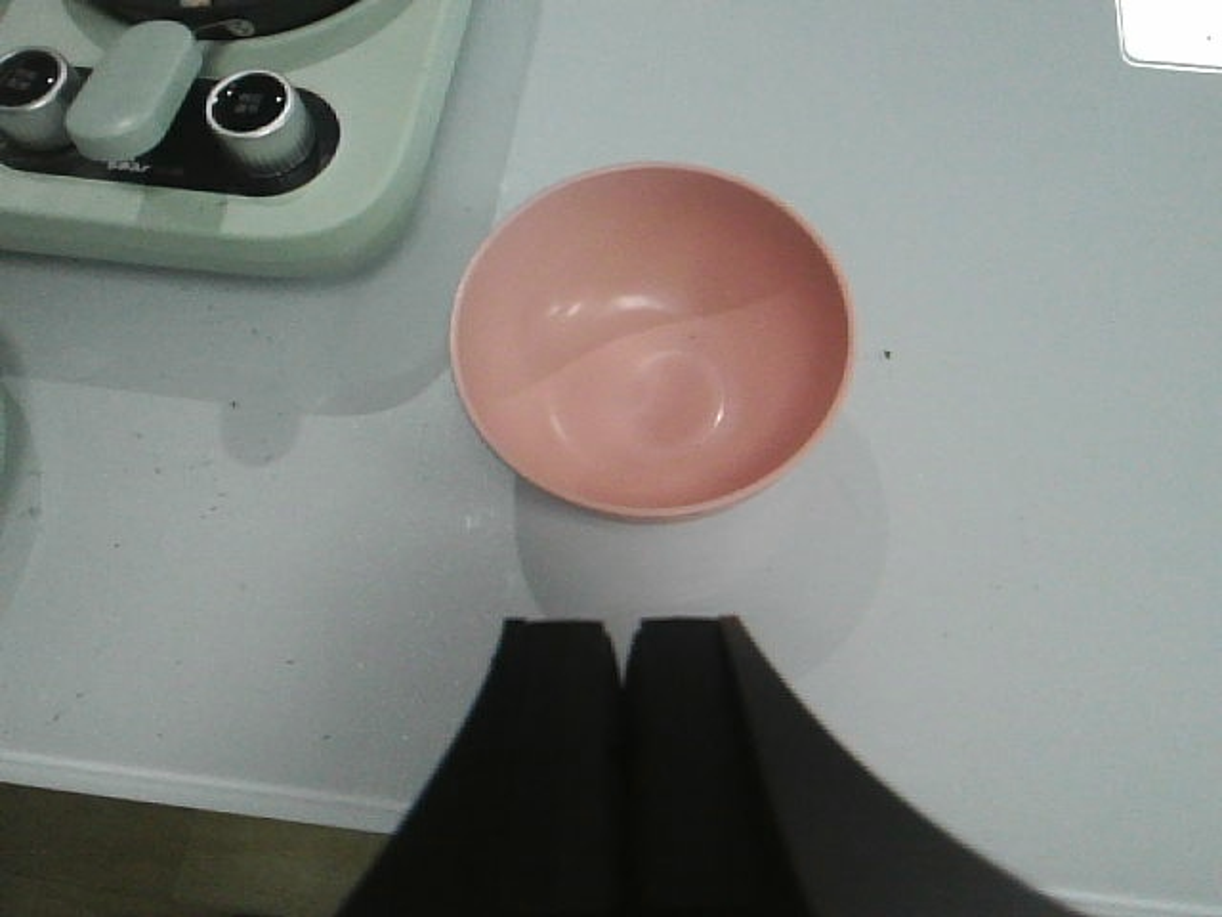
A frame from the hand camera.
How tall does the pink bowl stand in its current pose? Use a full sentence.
The pink bowl rises 6.1 cm from the table.

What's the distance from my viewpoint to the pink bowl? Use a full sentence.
By my estimate, the pink bowl is 35.8 cm from the camera.

